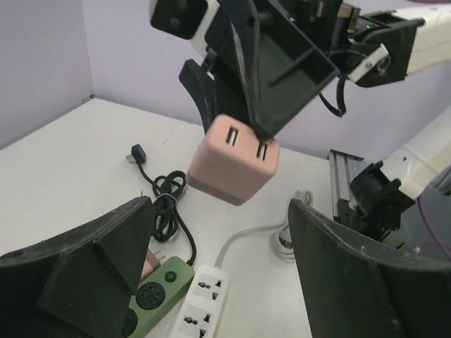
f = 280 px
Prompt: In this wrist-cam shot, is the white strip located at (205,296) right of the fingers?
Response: nope

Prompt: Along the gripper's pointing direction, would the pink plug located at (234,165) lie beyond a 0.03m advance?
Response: nope

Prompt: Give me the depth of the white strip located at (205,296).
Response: about 0.36m

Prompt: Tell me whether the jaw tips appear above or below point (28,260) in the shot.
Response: above

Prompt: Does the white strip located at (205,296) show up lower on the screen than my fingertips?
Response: yep

